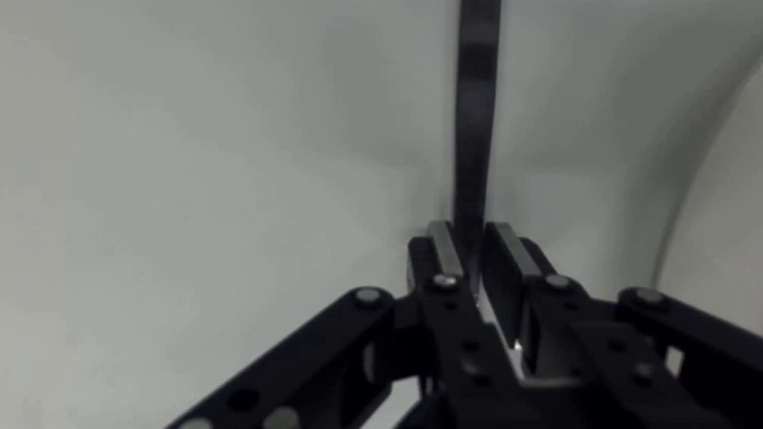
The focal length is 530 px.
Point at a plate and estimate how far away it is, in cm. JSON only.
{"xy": [744, 172], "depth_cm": 13.9}
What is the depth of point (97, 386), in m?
0.187
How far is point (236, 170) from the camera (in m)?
0.166
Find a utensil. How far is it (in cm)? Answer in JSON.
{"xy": [478, 71], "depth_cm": 15.2}
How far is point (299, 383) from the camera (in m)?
0.091
